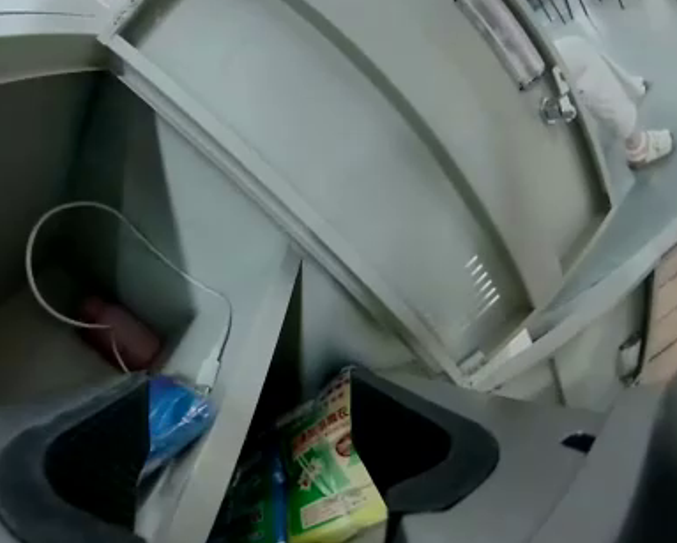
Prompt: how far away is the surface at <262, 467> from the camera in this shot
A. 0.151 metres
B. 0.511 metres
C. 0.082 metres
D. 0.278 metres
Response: D

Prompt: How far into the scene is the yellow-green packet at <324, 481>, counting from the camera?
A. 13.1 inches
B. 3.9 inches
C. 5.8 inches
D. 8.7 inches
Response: D

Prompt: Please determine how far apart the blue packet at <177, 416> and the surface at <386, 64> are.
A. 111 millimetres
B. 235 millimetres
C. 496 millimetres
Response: B

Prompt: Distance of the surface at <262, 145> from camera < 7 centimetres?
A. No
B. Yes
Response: A

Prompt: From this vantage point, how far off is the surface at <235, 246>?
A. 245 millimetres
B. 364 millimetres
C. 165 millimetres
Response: A

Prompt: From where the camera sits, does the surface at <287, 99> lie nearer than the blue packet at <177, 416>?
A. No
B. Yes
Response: A

